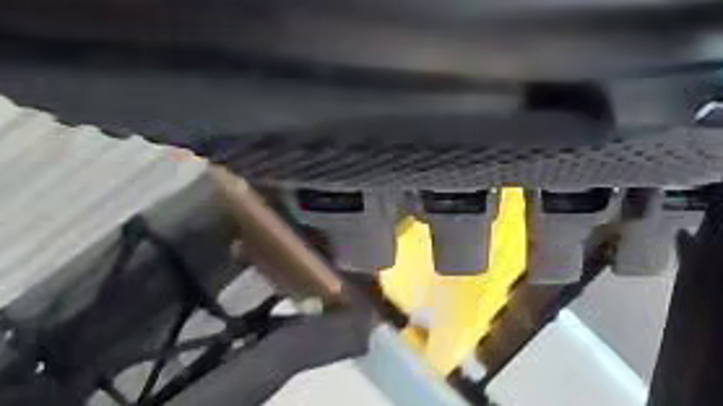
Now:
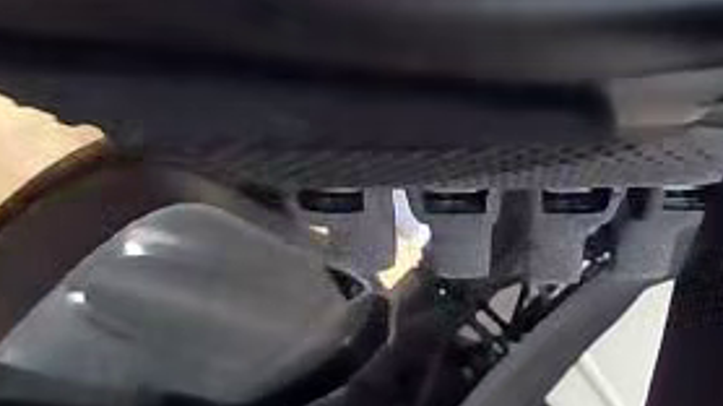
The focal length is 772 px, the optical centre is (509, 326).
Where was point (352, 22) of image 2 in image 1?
on the gripper
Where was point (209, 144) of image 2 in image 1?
on the gripper
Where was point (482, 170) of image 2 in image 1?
on the gripper
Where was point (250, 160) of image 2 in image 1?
on the gripper
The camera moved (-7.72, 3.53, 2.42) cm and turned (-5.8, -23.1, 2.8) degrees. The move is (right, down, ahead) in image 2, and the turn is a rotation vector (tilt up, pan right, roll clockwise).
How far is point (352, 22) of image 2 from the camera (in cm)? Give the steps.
Same point in image 1: it moves with the camera, so can't triangulate
Estimated depth ≈ 4.8 cm
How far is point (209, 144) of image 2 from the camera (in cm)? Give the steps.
Same point in image 1: it moves with the camera, so can't triangulate
Estimated depth ≈ 6.5 cm
